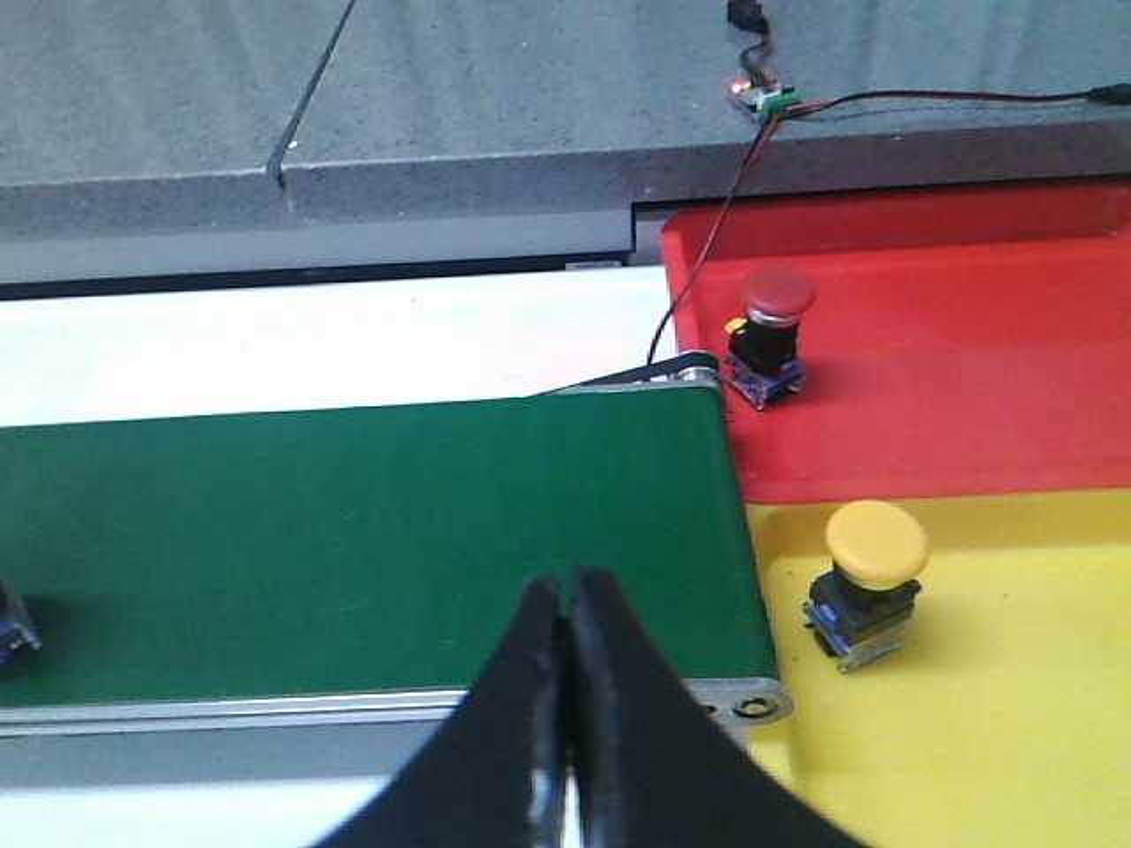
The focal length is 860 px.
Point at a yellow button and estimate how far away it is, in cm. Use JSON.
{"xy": [877, 543], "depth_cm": 33.7}
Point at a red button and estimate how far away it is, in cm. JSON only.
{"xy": [780, 290], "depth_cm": 44.9}
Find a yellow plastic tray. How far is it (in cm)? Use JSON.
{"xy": [983, 734], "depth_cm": 35.5}
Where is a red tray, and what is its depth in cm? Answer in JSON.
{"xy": [967, 325], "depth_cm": 52.7}
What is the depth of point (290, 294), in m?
0.608
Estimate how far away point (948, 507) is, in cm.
40.6
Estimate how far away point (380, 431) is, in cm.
41.5
